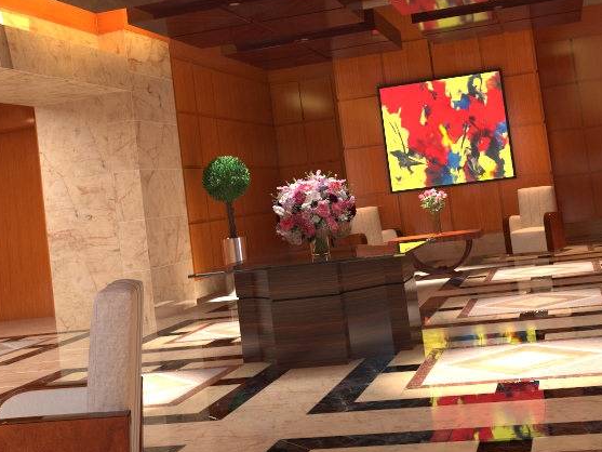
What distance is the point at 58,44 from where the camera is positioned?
9.86 m

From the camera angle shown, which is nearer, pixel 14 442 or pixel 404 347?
pixel 14 442

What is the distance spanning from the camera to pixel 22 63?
30.0ft

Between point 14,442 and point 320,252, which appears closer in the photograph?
point 14,442

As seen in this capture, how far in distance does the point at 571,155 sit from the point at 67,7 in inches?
378

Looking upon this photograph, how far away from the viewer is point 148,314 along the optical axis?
37.8 feet

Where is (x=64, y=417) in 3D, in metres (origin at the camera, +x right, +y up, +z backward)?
(-0.75, -0.60, -3.13)

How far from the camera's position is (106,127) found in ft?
37.9

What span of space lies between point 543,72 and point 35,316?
372 inches

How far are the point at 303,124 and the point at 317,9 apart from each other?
7.53 m

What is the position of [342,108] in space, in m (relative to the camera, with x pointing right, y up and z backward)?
(0.67, 1.92, -15.56)

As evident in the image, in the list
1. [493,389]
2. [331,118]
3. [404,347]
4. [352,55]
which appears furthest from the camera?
[331,118]

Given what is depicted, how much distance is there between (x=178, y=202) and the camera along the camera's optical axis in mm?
12521

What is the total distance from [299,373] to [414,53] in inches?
371

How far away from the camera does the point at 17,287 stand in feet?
45.5

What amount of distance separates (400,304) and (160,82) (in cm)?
625

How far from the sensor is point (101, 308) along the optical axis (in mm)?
3196

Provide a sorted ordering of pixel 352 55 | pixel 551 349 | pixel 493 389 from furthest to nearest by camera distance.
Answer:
pixel 352 55 → pixel 551 349 → pixel 493 389

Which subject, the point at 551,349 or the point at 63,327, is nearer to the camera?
the point at 551,349

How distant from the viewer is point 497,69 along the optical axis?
14792 mm

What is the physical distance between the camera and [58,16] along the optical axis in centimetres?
1060

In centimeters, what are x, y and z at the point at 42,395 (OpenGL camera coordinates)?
(-97, -63, -370)

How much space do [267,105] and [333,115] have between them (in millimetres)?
1253
